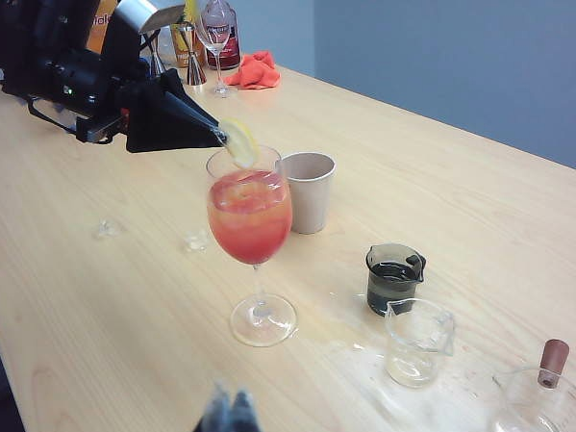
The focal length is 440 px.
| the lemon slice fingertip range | 0.309 metres |
